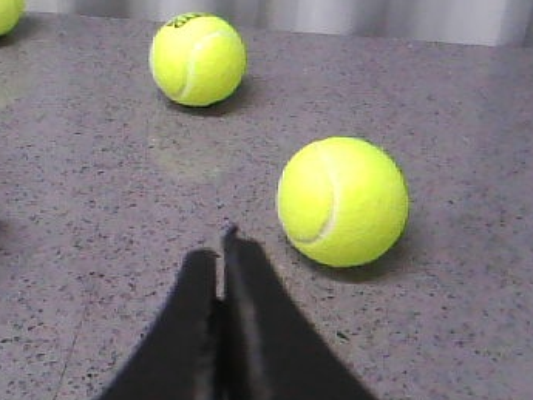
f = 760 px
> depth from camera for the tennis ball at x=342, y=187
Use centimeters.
36.8 centimeters, roughly.
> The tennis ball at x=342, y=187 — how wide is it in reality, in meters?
I'd put it at 0.066 meters.
